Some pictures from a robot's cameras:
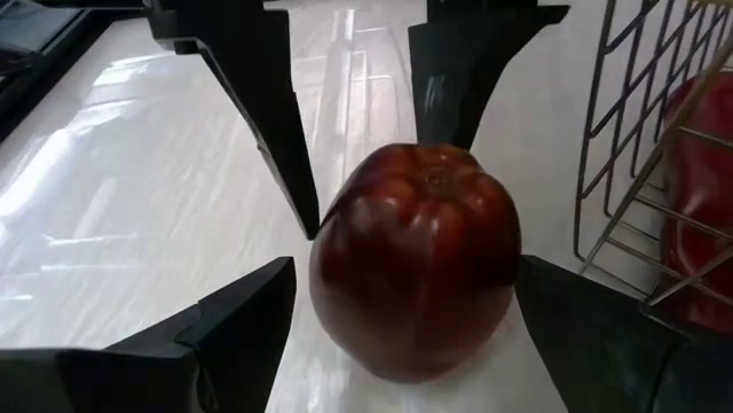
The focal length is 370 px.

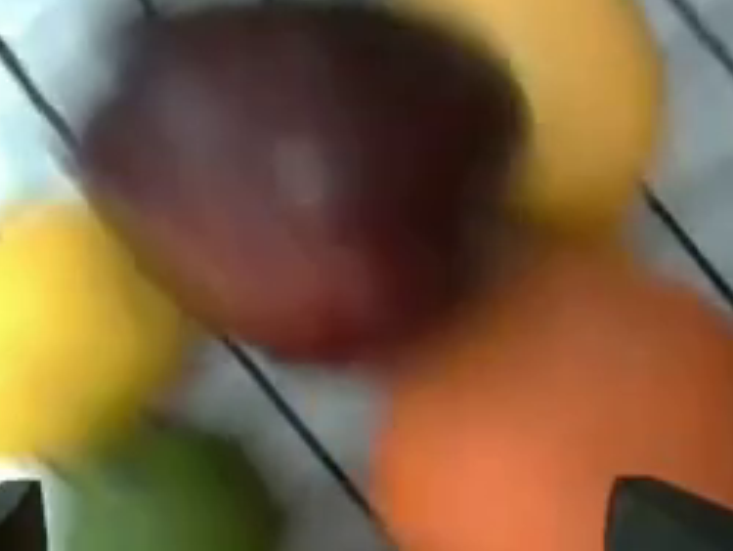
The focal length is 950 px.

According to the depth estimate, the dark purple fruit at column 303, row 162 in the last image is 15.4 centimeters from the camera.
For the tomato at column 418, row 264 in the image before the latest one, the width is 6.2 centimeters.
